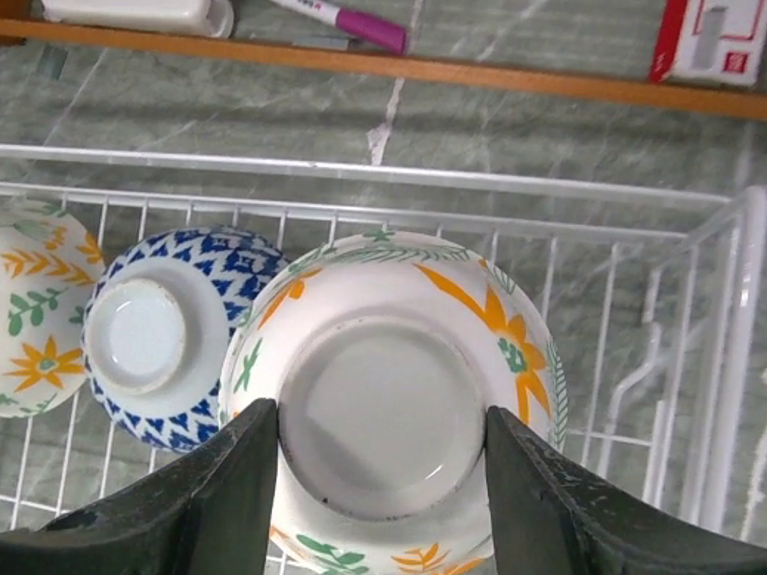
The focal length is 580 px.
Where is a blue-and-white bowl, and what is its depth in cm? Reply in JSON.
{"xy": [164, 306], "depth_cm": 23.2}
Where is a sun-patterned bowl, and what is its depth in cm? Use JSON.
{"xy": [384, 342], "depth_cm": 14.9}
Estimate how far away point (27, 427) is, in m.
0.37
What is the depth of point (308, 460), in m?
0.15
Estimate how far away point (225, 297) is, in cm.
23.9
